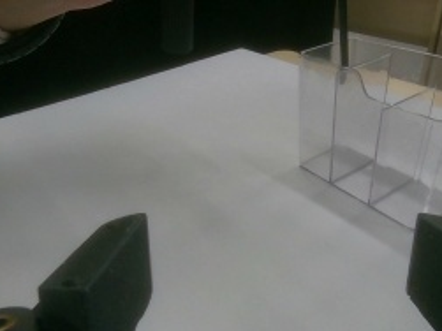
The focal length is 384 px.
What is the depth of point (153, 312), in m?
0.236
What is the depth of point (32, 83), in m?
0.818
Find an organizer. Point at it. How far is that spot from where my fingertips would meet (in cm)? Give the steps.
Where the fingertips would meet: pixel (274, 233), depth ≈ 11.2 cm
Organizer: pixel (400, 113), depth ≈ 24.0 cm
Forward = object depth - fingertip depth = 24.0 - 11.2 = 12.8 cm
Right of the fingertips ≈ 9.0 cm
Down from the fingertips ≈ -6.8 cm
Distance = √(forward² + right² + down²) = √(12.8² + 9.0² + (-6.8)²) = 17.1 cm
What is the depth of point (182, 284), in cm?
25.3
